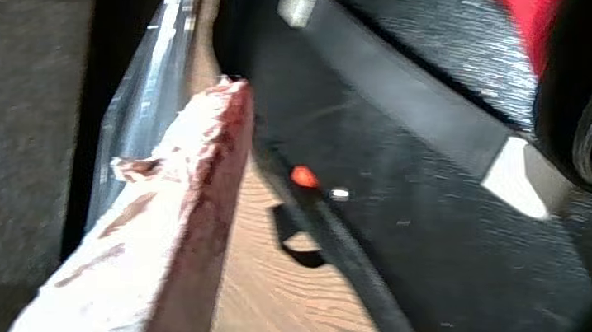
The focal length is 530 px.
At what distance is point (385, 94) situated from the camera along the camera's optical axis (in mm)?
235

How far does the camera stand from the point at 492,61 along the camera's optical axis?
0.195m

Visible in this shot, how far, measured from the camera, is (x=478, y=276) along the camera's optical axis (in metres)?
0.209

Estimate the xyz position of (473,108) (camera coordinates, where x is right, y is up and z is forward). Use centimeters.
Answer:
(6.9, 2.2, 20.1)

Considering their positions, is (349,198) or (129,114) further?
(129,114)

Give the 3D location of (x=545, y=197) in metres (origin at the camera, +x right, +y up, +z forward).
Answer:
(0.090, -0.012, 0.183)

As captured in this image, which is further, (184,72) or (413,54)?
(184,72)

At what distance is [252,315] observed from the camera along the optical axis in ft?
2.033

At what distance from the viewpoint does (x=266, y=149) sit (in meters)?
0.335

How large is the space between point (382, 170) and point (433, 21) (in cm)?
7.1

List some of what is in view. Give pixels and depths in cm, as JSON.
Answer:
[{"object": "case", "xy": [421, 229], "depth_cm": 22.9}]

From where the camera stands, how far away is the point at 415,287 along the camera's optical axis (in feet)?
0.779

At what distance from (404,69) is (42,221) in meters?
0.646

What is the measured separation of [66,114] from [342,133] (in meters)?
0.548

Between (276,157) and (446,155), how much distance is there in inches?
5.19

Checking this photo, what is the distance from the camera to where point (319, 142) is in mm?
283

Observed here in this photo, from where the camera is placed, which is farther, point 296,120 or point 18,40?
point 18,40

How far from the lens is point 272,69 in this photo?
1.040ft
